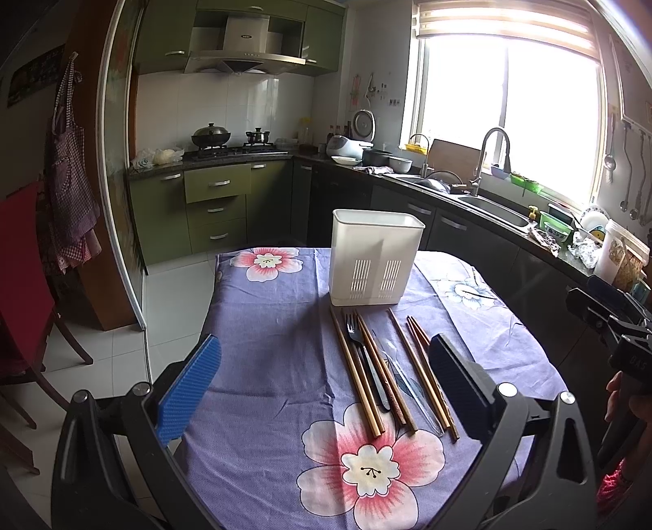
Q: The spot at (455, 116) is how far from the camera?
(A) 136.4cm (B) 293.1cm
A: A
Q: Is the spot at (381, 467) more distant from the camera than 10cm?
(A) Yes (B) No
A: A
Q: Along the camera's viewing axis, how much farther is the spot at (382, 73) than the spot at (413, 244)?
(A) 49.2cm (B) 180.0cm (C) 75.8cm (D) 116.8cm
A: D
